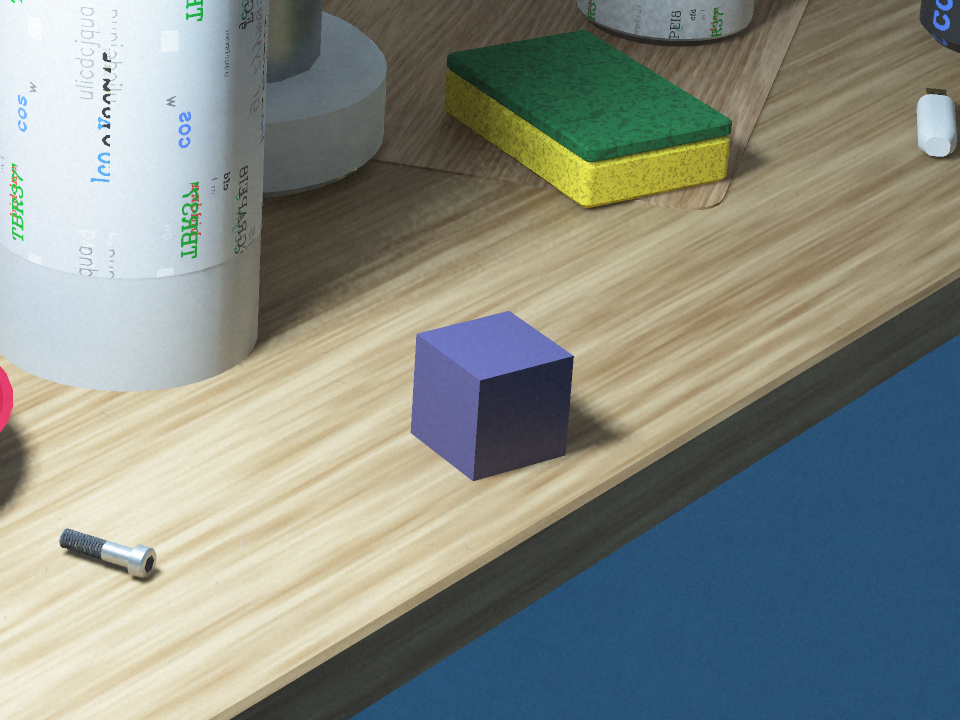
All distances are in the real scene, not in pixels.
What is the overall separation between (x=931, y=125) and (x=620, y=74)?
0.121m

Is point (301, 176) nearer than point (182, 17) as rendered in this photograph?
No

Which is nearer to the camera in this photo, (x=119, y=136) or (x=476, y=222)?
(x=119, y=136)

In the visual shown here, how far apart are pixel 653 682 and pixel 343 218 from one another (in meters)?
1.520

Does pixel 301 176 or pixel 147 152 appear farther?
pixel 301 176

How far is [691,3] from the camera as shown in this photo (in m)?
1.304

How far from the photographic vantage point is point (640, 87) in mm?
1210

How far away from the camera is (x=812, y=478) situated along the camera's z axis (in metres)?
2.948

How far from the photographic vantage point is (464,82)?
1.222m

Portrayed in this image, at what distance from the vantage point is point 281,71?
3.821 ft

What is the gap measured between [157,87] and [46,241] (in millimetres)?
65

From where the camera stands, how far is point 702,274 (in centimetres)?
112.7

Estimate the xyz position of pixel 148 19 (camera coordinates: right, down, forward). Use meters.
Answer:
(-0.100, -0.102, 0.967)

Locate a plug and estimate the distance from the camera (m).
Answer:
(936, 123), 1.231 m

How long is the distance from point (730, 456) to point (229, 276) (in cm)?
17.3

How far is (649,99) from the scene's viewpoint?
120.0 cm

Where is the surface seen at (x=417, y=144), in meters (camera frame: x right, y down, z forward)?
(-0.023, -0.081, 1.211)

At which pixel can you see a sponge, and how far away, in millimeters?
(587,118), 1180 millimeters

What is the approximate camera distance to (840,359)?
3.573ft
